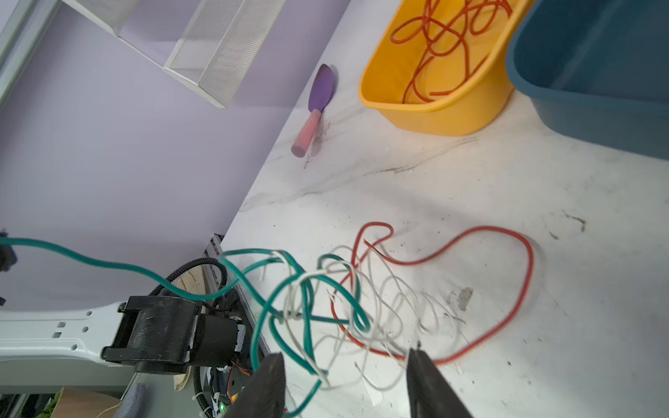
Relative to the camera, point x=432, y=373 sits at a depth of 3.1 in.
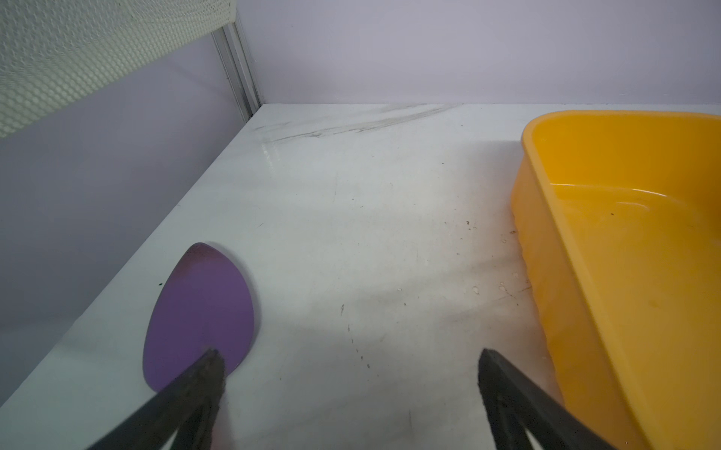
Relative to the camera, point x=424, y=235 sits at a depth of 8.5 in.
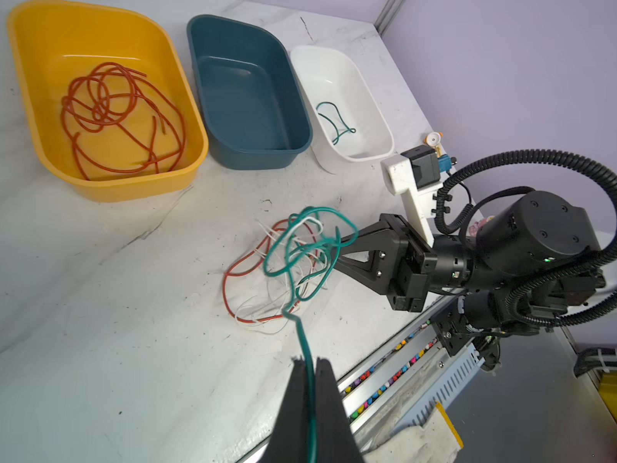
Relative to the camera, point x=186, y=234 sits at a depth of 13.9 in.
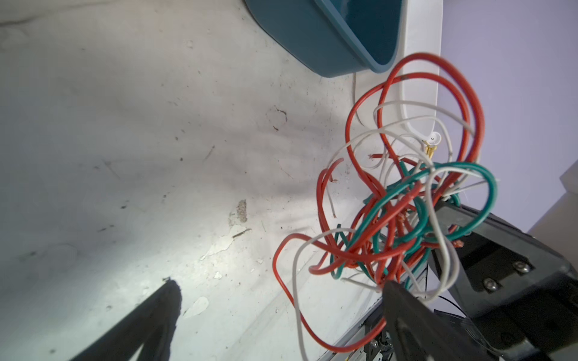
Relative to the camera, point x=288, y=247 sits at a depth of 8.1 in.
